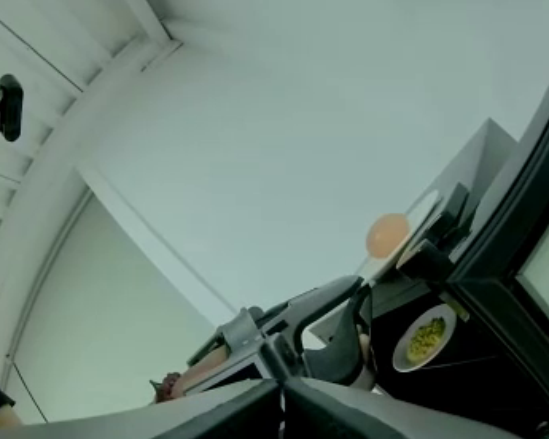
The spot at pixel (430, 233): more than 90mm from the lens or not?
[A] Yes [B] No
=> A
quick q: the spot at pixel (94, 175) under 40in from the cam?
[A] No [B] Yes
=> A
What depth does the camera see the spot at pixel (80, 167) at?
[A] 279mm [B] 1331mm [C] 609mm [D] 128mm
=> B
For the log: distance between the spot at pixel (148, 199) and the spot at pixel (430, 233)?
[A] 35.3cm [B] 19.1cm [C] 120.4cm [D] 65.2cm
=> C
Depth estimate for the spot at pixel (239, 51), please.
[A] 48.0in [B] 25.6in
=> A
